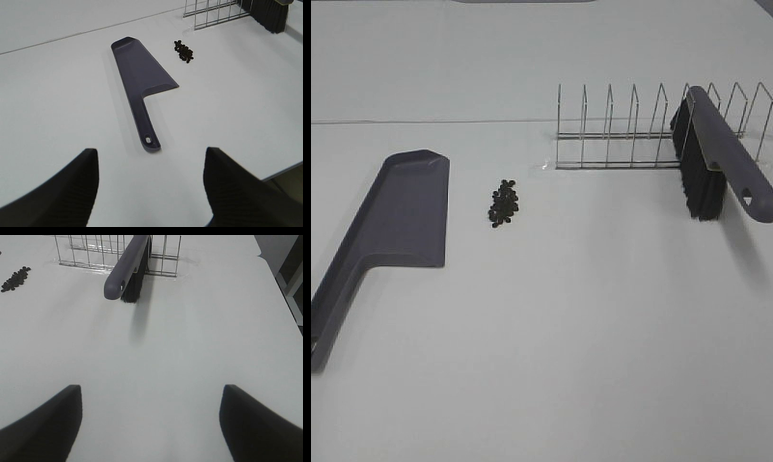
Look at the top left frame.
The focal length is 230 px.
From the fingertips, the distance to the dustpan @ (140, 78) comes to 16.8 inches.
